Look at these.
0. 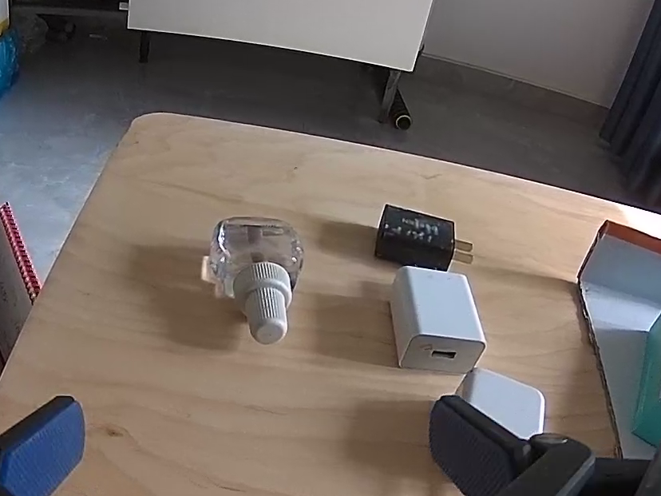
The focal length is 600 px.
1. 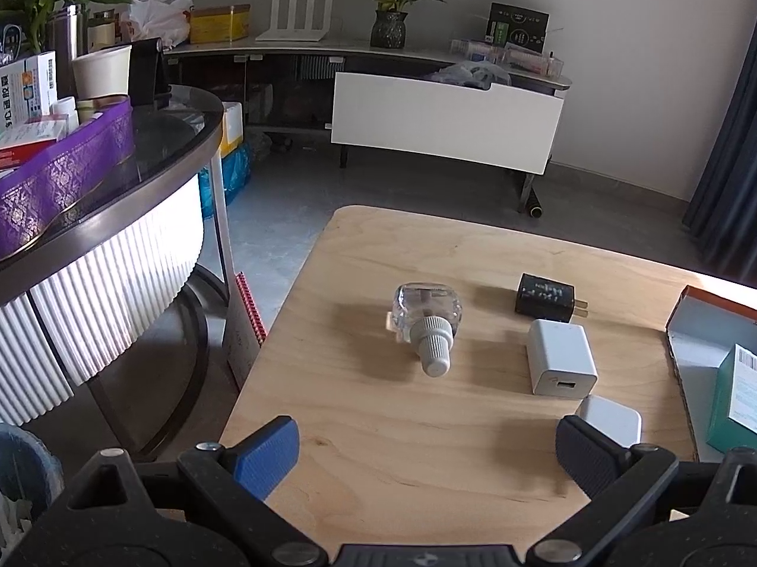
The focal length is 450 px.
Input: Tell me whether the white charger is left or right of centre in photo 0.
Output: Right
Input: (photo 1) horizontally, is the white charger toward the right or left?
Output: Right
